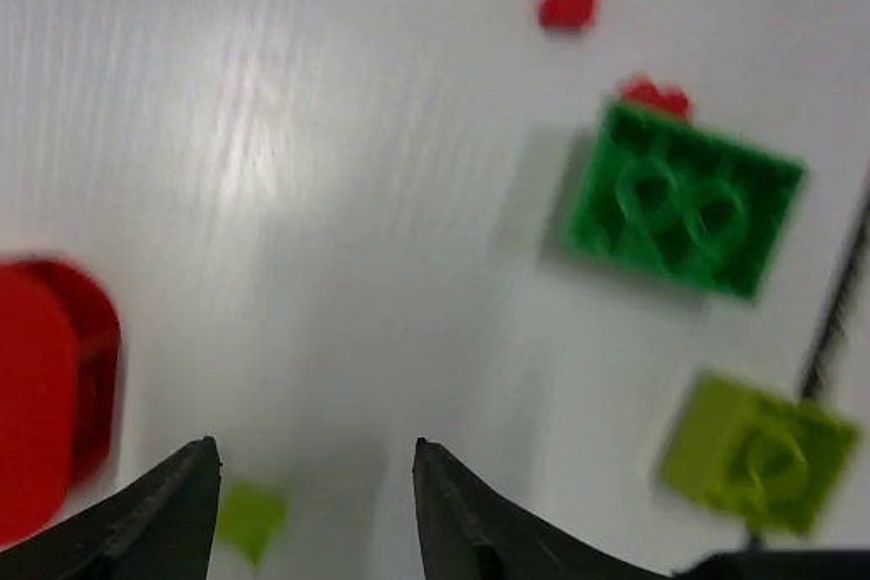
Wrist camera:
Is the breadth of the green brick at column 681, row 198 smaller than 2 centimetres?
No
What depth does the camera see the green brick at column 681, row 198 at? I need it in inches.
5.6 inches
